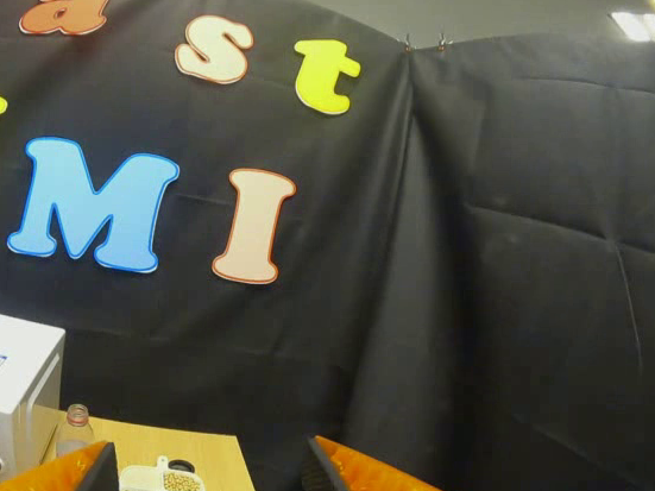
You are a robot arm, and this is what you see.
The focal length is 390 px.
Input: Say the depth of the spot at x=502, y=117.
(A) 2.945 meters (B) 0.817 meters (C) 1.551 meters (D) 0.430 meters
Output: (B) 0.817 meters
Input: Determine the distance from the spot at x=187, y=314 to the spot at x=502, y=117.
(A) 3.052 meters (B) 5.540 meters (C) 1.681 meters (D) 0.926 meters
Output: (D) 0.926 meters
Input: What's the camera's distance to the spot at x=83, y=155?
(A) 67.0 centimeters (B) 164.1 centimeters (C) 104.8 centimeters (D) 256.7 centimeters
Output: (A) 67.0 centimeters
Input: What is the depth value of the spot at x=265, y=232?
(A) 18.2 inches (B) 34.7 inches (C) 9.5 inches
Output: (B) 34.7 inches
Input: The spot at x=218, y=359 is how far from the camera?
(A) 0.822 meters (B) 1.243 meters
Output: (A) 0.822 meters
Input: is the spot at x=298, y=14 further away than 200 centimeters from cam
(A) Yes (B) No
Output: (B) No
